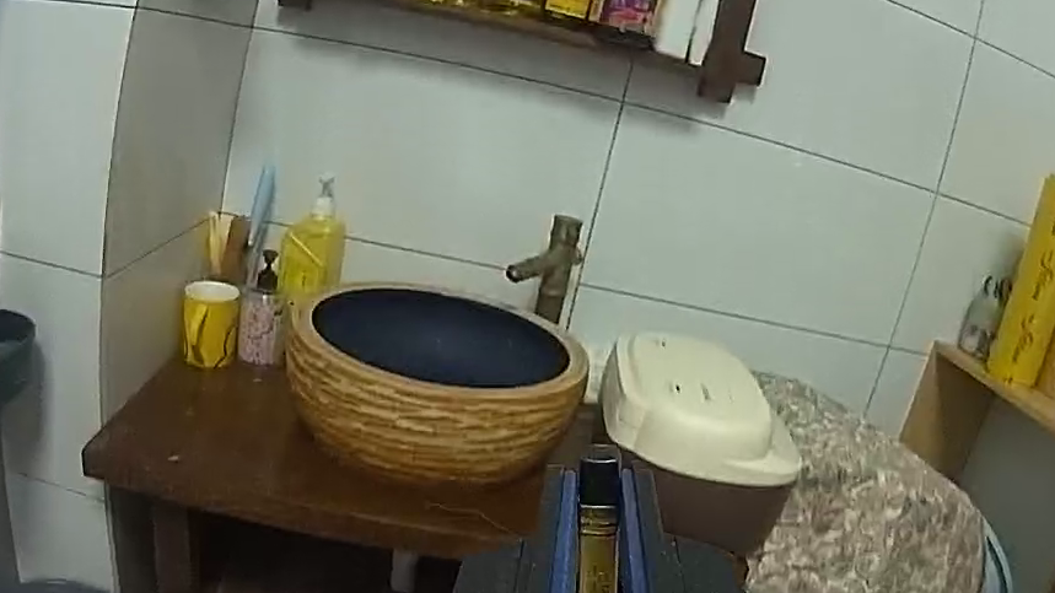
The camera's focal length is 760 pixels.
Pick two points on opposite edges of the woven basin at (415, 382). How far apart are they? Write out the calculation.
Real size ≈ 33.7 cm
Edges: (287, 360), (574, 413)
Size in the image = sqrt((574 - 287)^2 + (413 - 360)^2) = 292 px
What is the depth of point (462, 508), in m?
0.81
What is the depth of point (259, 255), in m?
1.05
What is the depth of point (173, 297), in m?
0.93
